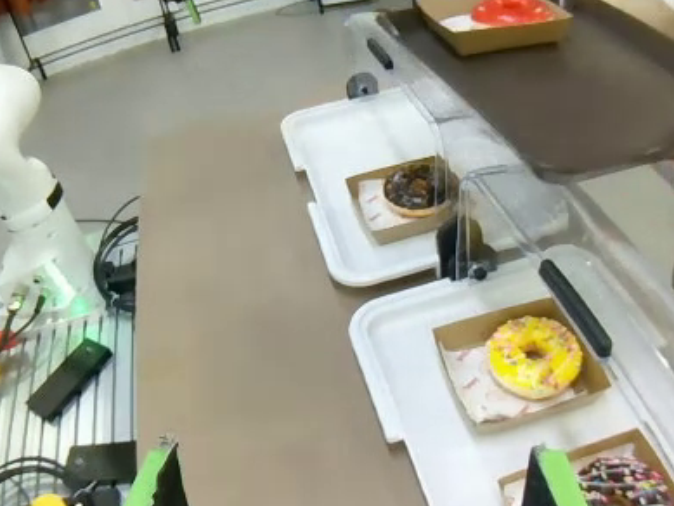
**What depth does the camera see the surface at (40, 54) at in m?**
3.890 metres

**What depth does the camera see the surface at (593, 465) at in m?**
0.486 metres

**What depth does the camera see the surface at (56, 453) at in m?**
0.799 metres

